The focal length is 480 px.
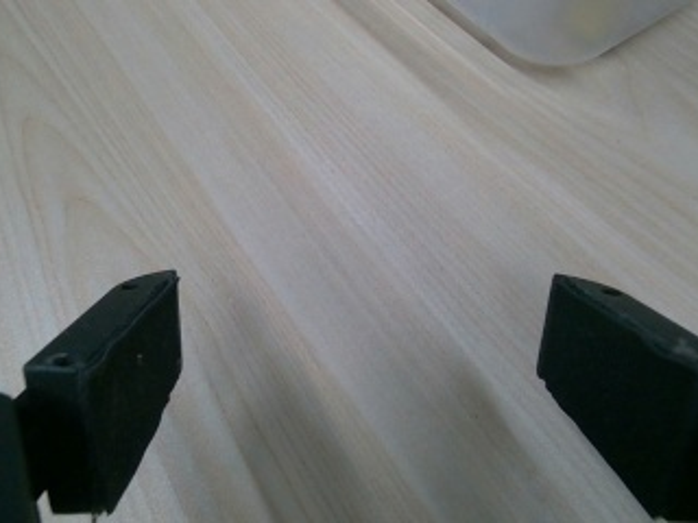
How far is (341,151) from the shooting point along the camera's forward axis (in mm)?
156

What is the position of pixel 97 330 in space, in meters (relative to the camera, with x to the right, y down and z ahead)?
(-0.038, 0.010, 0.068)

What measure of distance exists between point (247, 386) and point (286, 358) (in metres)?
0.01

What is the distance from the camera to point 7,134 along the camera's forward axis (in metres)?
0.16

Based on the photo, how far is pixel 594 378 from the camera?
0.266ft

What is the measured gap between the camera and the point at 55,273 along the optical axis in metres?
0.14

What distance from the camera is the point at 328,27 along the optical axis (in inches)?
7.20

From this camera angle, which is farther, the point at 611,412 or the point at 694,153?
the point at 694,153

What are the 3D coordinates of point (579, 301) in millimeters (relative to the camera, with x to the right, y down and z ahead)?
(39, 7, 84)

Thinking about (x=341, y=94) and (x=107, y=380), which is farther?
(x=341, y=94)

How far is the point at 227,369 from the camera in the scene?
0.404 ft

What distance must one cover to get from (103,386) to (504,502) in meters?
0.09

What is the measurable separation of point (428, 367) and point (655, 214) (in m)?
0.08

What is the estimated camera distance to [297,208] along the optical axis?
14.6 cm

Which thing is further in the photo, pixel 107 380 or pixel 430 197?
pixel 430 197

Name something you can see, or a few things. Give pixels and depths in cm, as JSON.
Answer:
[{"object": "bare table", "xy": [308, 197], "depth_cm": 14.8}]

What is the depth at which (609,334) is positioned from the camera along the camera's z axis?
0.254 feet

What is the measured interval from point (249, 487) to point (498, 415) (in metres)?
0.06
